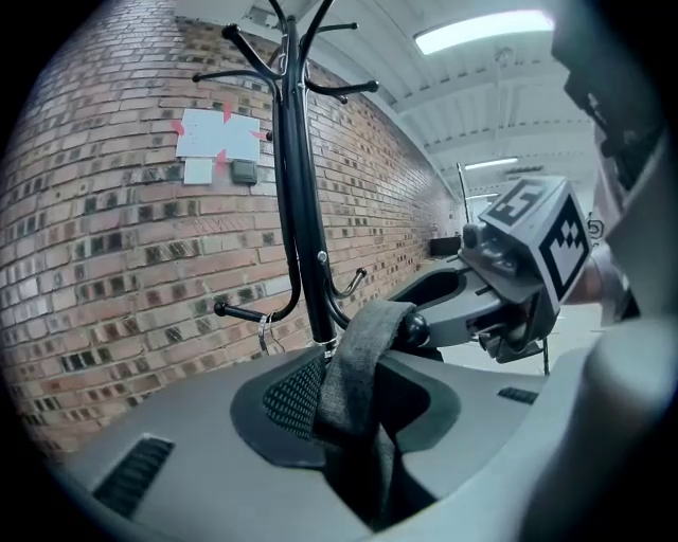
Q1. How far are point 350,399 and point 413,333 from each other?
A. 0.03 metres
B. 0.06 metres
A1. B

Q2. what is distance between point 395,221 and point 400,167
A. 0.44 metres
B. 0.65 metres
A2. B

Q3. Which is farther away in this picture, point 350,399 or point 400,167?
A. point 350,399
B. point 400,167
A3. B

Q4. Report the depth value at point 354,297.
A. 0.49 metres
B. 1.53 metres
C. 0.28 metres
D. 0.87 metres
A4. D

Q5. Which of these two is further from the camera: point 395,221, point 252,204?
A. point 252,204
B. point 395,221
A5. B

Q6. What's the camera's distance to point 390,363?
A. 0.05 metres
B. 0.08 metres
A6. B

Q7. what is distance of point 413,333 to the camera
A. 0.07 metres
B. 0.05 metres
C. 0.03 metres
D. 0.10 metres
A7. D

